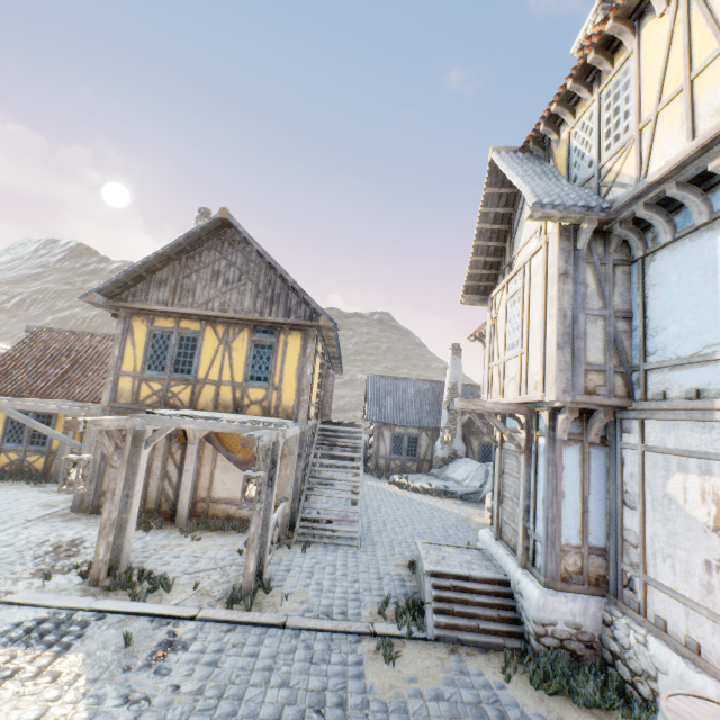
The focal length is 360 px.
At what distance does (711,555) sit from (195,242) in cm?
1256

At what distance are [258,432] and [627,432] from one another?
6022 millimetres

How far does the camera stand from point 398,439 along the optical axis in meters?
21.6

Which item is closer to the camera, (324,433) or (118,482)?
(118,482)

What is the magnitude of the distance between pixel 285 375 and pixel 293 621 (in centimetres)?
628

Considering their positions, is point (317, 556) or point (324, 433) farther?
point (324, 433)

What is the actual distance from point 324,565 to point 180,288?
8542 mm

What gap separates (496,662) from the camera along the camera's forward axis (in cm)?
545

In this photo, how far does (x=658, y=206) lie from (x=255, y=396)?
9.72m

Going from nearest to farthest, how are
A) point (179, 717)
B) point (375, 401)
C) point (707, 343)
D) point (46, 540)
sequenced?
point (179, 717) < point (707, 343) < point (46, 540) < point (375, 401)

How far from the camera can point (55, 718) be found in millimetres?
3836

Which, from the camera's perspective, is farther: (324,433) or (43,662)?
(324,433)

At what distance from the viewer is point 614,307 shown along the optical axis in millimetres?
5855

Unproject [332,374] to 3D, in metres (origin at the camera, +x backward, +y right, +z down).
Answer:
(-16.53, -1.27, 0.65)

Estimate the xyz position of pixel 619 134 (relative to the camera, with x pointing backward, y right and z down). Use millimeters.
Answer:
(-5680, 4091, -3559)

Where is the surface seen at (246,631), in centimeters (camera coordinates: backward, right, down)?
(-559, -176, 422)

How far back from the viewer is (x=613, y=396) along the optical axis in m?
5.65

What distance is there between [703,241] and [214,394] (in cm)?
1087

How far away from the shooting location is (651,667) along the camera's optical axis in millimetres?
4605

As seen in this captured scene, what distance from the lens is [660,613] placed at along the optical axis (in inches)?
189

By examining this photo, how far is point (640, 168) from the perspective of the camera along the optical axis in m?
5.12

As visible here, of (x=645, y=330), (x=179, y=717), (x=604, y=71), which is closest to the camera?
(x=179, y=717)

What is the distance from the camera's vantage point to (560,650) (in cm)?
543
